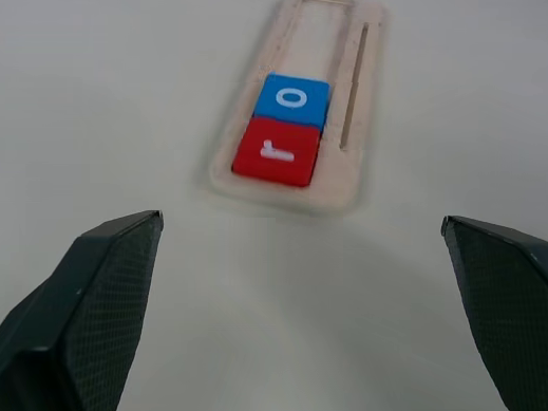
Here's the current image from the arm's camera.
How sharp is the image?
Slightly soft and blurry
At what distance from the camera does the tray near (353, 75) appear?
22.8cm
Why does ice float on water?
Ice floats because it is less dense than liquid water.
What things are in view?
A light wooden tray, a blue block, a red block, a pale surface and two dark gripper fingers.
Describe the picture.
Two dark gripper fingers point toward a light wooden tray on a pale surface, which holds a blue block and a red block with white markings.
